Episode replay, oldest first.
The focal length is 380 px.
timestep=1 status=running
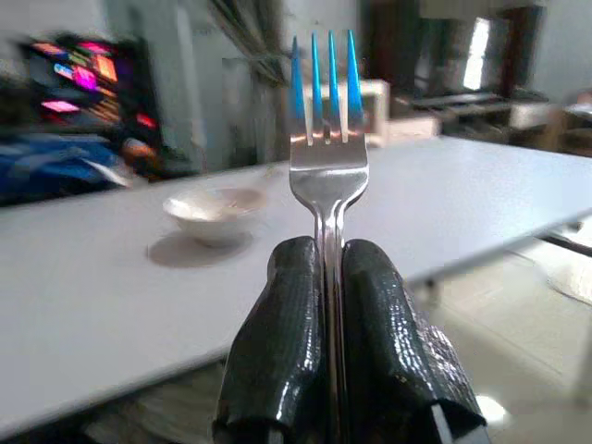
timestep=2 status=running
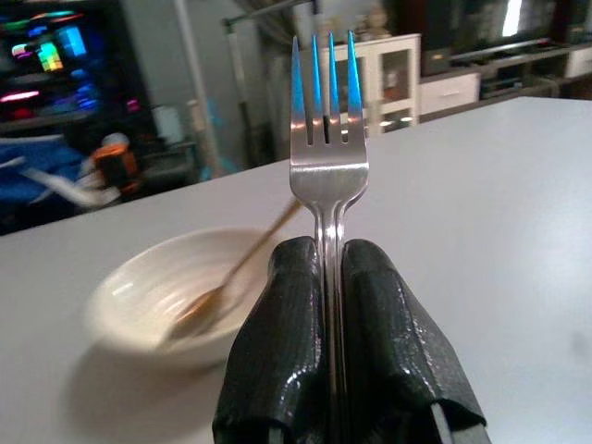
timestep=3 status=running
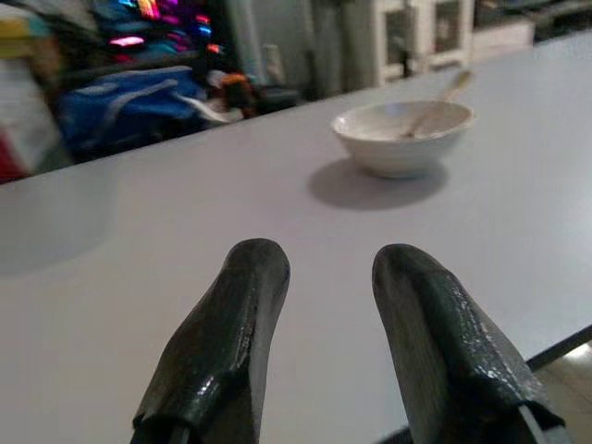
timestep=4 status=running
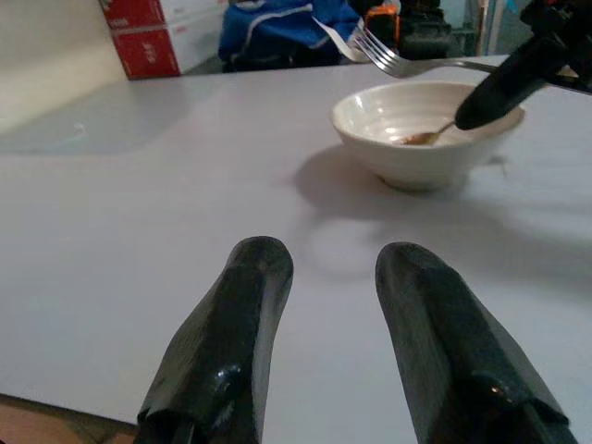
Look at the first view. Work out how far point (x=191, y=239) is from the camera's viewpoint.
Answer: About 0.573 metres.
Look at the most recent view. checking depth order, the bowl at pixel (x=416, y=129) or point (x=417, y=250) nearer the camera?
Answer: Point (x=417, y=250).
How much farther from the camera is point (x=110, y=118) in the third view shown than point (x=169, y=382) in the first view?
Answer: 0.451 metres.
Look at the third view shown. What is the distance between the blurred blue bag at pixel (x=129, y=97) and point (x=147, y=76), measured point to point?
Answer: About 0.082 metres.
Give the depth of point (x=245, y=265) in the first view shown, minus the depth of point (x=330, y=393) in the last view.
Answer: 0.298 metres.
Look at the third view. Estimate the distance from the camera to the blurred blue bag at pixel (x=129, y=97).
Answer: About 0.756 metres.
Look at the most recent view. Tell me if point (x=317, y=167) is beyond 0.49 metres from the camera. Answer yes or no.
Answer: No.
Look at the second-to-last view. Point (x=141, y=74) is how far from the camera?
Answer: About 0.816 metres.
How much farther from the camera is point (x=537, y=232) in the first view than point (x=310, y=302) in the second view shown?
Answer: 0.454 metres.
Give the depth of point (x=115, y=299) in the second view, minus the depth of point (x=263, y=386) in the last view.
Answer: 0.213 metres.
